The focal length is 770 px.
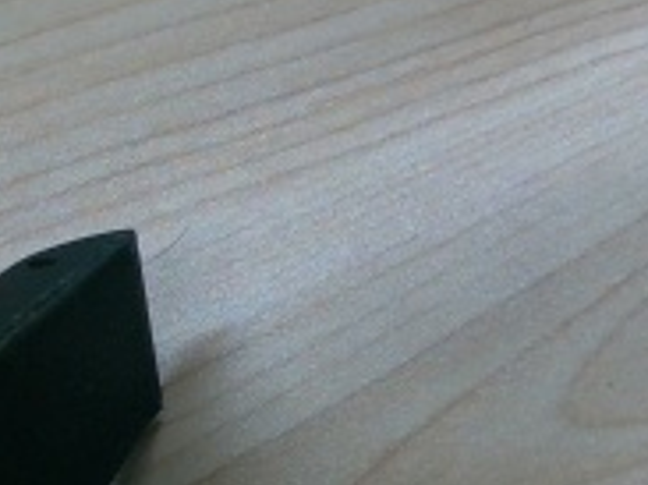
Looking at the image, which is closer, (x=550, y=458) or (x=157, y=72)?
(x=550, y=458)

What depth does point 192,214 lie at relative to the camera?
115 mm

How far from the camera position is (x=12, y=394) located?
6.9cm

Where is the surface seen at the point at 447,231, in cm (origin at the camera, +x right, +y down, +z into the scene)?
(1.8, -0.2, 10.8)

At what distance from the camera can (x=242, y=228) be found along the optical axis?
0.113 m

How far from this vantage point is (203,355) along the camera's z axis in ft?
0.345

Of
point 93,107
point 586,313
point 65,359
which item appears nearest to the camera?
point 65,359

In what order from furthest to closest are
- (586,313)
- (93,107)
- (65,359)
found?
(93,107)
(586,313)
(65,359)

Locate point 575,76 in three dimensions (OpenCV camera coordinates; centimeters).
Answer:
(4.0, -2.6, 11.6)

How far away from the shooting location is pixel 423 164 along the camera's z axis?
11.3 cm

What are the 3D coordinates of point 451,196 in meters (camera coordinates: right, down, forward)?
(0.019, -0.007, 0.110)

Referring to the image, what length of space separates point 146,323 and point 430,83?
0.190ft

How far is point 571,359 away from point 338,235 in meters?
0.037

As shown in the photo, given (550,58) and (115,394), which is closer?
(115,394)

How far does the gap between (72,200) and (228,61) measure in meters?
0.032

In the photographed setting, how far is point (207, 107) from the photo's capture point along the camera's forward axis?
0.123 m

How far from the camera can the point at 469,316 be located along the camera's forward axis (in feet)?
0.335

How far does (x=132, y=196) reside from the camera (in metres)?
0.117

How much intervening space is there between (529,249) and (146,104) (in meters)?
0.063

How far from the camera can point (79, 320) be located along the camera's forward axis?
0.256 feet

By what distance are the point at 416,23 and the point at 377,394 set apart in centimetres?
6.2

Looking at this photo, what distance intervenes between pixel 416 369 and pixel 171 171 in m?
0.047

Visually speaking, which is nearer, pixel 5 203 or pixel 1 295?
pixel 1 295
